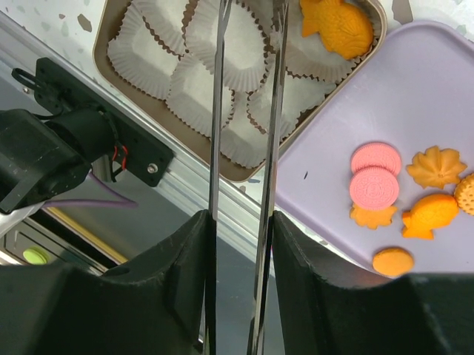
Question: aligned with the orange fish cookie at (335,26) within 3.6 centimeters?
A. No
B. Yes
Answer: A

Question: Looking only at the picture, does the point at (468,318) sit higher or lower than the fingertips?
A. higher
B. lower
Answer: B

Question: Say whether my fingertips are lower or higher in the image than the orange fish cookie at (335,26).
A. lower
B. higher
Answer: A

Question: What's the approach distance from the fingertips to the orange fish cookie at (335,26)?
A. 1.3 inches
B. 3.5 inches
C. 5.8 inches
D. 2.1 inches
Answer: C

